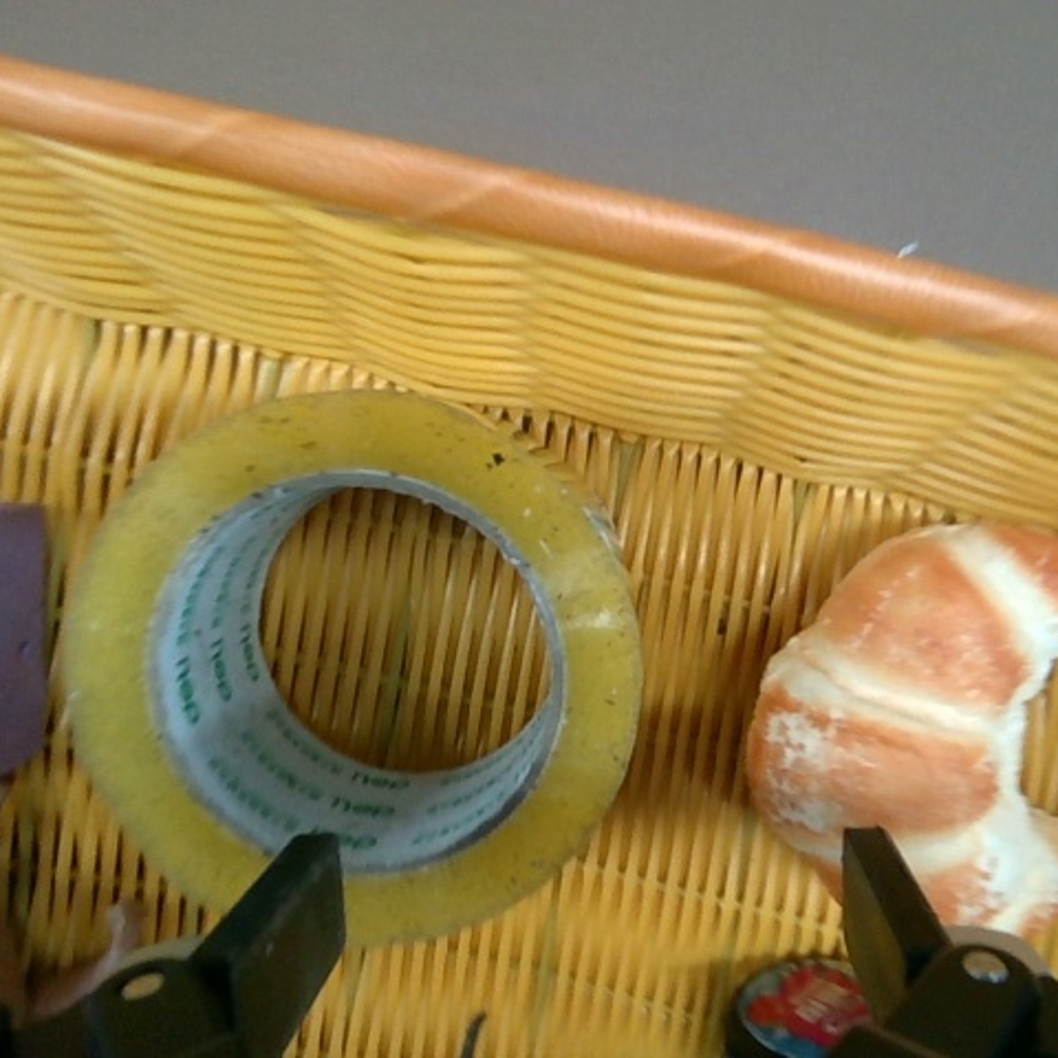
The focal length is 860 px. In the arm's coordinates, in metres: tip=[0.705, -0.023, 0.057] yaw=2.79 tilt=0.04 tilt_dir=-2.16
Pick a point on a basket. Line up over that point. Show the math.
Basket: at (770, 397)
Going straight down, the gripper lands at: (595, 832)
Offset right in the picture ≈ 0.037 m
Offset up in the picture ≈ 0.086 m
Picture right, in the arm's axes = (cos(yaw), sin(yaw)) = (cos(2.79), sin(2.79)) = (-0.939, 0.344)
Picture up, in the arm's axes = (-sin(yaw), cos(yaw)) = (-0.344, -0.939)
Move = offset right * picture right + offset up * picture up = 0.037 * (-0.939, 0.344) + 0.086 * (-0.344, -0.939) = (-0.064, -0.068) m
Goal = tip + move = (0.705, -0.023) + (-0.064, -0.068) = (0.641, -0.091) m
Distance to move = sqrt((-0.064)^2 + (-0.068)^2) = 0.093 m
Lined up to begin with (within 0.02 m)? 0.093 >= 0.02, so no
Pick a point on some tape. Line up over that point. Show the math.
Tape: at (208, 770)
Going straight down, the gripper lands at: (595, 832)
Offset right in the picture ≈ -0.081 m
Offset up in the picture ≈ 0.011 m
Picture right, in the arm's axes = (cos(yaw), sin(yaw)) = (cos(2.79), sin(2.79)) = (-0.939, 0.344)
Picture up, in the arm's axes = (-sin(yaw), cos(yaw)) = (-0.344, -0.939)
Move = offset right * picture right + offset up * picture up = -0.081 * (-0.939, 0.344) + 0.011 * (-0.344, -0.939) = (0.072, -0.038) m
Goal = tip + move = (0.705, -0.023) + (0.072, -0.038) = (0.777, -0.061) m
Distance to move = sqrt(0.072^2 + (-0.038)^2) = 0.081 m
Lined up to begin with (within 0.02 m)? 0.081 >= 0.02, so no
